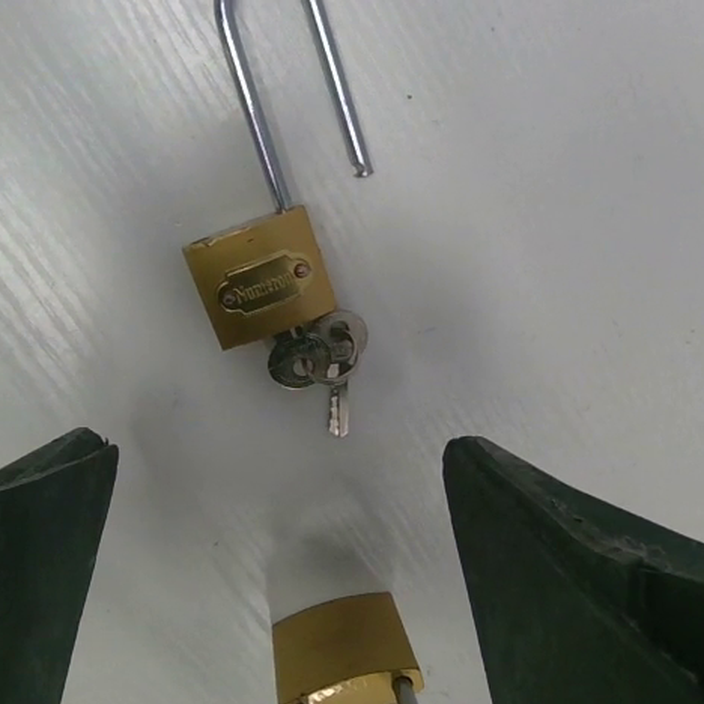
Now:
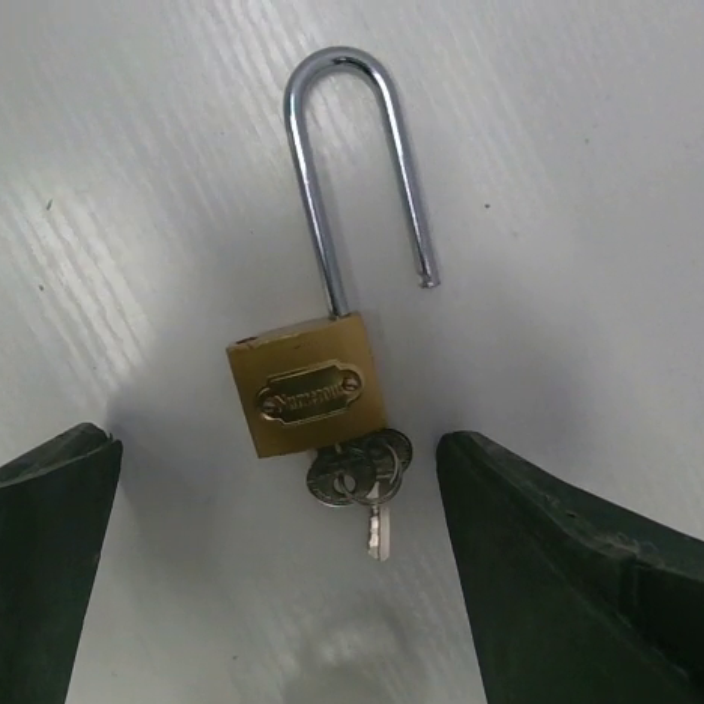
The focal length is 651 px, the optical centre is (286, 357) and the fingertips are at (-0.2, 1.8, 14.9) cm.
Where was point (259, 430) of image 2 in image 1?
[221, 324]
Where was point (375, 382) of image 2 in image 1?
[322, 268]
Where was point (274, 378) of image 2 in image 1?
[231, 272]
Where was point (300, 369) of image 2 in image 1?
[254, 261]
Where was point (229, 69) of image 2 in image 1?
out of view
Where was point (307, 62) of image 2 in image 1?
out of view
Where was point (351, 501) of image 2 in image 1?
[311, 382]
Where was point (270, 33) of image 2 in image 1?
out of view
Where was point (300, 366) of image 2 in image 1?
[253, 258]
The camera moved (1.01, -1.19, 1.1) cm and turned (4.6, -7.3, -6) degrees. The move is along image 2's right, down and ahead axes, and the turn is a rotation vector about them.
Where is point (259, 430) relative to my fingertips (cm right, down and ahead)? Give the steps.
Match in image 1: (221, 324)
Lens distortion: small
Without the rotation = (221, 324) rotated by (-4.6, 7.3, 6) degrees = (305, 374)
Parallax in y = 374 - 430 = -56 px
Pixels from centre = 374 - 357 = 17 px
Depth = (focal length * move down - pixels from centre * move ahead) / parallax = (651 * (-1.19) - 17 * 1.1) / (-56) = (-774.69 - 18.7) / (-56) = -793.39 / (-56) = 14.2 cm
Right of the camera = (x - centre x) * depth / focal length = (259 - 286) * 14.2 / 651 = -0.6 cm
Down from the camera = (y - centre y) * depth / focal length = (430 - 357) * 14.2 / 651 = 1.6 cm
From the fingertips = (right, down, depth) - fingertips = (-0.6, 1.6, 14.2) - (-0.2, 1.8, 14.9) = (-0.4, -0.2, -0.7) cm
If I closed now, would that point be between the fingertips? yes
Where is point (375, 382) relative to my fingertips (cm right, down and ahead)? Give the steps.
Match in image 1: (322, 268)
Lens distortion: small
Without the rotation = (322, 268) rotated by (-4.6, 7.3, 6) degrees = (412, 328)
Parallax in y = 328 - 382 = -54 px
Pixels from centre = 328 - 357 = -29 px
Depth = (focal length * move down - pixels from centre * move ahead) / parallax = (651 * (-1.19) - (-29) * 1.1) / (-54) = (-774.69 - (-31.9)) / (-54) = -742.79 / (-54) = 13.8 cm
Right of the camera = (x - centre x) * depth / focal length = (375 - 286) * 13.8 / 651 = 1.9 cm
Down from the camera = (y - centre y) * depth / focal length = (382 - 357) * 13.8 / 651 = 0.5 cm
From the fingertips = (right, down, depth) - fingertips = (1.9, 0.5, 13.8) - (-0.2, 1.8, 14.9) = (2.1, -1.3, -1.1) cm
If I closed now, would that point be between the fingertips? maybe
